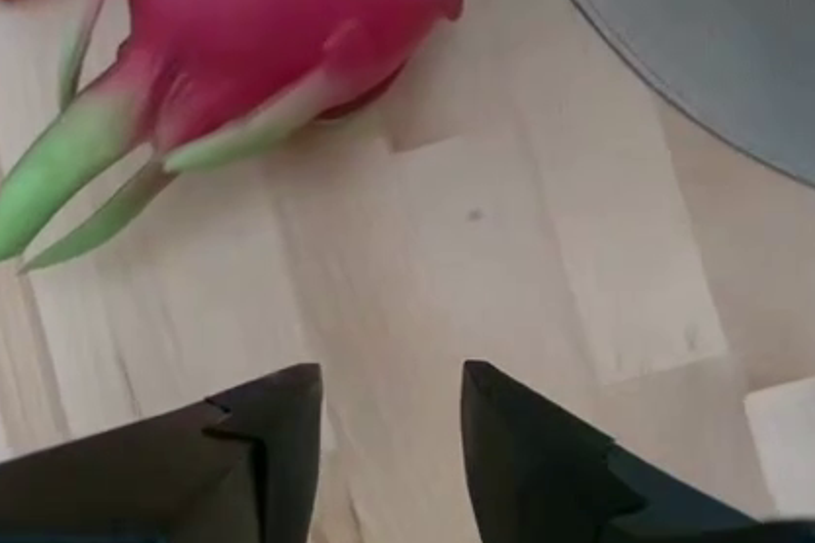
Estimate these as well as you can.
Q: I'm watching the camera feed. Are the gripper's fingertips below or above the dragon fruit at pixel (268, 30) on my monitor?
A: below
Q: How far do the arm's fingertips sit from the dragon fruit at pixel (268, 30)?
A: 3.7 inches
